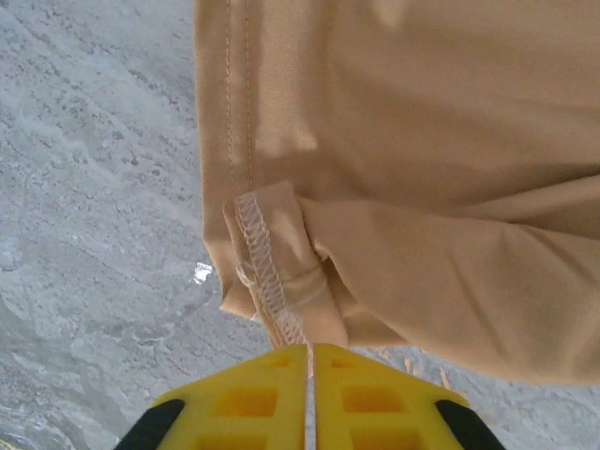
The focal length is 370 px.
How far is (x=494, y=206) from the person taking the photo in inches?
4.56

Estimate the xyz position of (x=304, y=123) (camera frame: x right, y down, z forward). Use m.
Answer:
(0.000, -0.033, 0.119)

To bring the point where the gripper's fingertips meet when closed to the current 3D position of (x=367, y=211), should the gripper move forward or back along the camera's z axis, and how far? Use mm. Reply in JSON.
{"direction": "forward", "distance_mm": 18}

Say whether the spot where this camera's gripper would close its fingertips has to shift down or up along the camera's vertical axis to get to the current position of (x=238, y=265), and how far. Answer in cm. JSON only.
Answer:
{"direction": "up", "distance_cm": 2.4}

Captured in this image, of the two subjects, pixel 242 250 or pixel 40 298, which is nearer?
pixel 242 250

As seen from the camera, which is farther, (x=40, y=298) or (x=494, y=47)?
(x=40, y=298)

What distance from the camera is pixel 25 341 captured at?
154mm

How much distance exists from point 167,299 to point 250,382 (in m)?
0.08

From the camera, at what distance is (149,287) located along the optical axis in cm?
14.1

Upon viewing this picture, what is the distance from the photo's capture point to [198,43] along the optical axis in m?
0.11

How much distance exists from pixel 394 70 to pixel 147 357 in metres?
0.14

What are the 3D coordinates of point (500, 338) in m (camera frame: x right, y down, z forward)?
(0.056, 0.032, 0.104)

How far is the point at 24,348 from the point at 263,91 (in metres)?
0.15

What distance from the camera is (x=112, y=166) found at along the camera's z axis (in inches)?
5.07

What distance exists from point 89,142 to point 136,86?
0.03m

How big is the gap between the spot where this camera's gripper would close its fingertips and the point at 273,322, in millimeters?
20

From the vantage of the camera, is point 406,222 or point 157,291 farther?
point 157,291

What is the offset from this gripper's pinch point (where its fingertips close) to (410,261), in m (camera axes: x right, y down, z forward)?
(0.030, -0.024, 0.016)

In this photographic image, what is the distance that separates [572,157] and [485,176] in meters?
0.03

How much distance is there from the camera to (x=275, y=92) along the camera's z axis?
0.12 meters

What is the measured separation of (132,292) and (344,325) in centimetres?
8.3

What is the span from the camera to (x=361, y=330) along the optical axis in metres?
0.13

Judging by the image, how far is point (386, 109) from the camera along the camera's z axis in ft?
0.38

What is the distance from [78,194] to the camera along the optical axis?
13.3cm

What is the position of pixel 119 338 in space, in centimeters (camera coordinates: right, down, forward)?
(-7.6, 4.6, 14.9)
